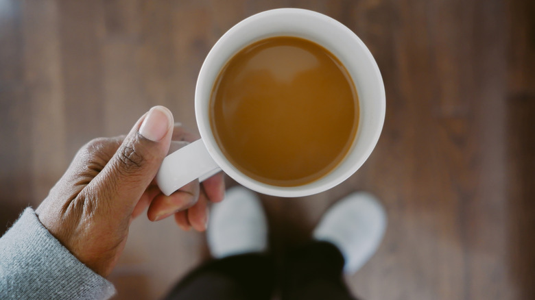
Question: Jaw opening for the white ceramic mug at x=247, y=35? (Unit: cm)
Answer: 8 cm

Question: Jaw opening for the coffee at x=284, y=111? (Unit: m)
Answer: 0.07 m

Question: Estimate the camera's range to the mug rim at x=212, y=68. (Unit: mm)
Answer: 199 mm

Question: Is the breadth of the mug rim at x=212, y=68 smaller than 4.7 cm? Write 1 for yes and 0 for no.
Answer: 0

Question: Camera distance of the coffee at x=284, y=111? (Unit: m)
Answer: 0.21 m

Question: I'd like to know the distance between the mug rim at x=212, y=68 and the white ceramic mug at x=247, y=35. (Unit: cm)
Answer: 2 cm

